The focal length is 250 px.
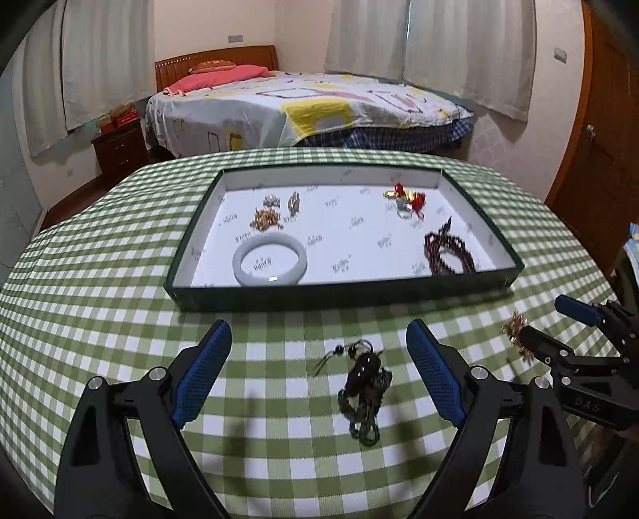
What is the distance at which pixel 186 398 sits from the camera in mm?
62

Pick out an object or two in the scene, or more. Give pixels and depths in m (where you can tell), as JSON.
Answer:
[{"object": "white bangle", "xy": [270, 264]}, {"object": "dark green tray", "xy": [340, 290], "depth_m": 0.173}, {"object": "counter", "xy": [100, 280]}, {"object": "red-and-gold charm", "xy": [409, 196], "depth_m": 0.315}]

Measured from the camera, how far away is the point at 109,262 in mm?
221

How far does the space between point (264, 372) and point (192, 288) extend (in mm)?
78

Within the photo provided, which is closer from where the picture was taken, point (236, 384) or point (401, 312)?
point (236, 384)

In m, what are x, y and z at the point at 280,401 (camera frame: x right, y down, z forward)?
(-0.026, 0.094, 0.140)

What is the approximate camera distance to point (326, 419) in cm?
13.2

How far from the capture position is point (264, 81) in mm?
1224

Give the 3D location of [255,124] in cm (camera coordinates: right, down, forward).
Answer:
(-16.5, -34.1, 54.9)

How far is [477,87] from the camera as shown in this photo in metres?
1.03

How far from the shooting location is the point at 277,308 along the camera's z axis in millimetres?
188

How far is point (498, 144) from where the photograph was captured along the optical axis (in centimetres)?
118.2

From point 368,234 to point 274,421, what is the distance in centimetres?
20.2

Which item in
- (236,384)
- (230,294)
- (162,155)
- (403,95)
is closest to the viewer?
(236,384)

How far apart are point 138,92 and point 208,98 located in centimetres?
155.8

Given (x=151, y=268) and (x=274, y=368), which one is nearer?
(x=274, y=368)

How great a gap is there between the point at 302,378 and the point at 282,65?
2.99 m

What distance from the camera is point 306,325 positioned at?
0.602 ft
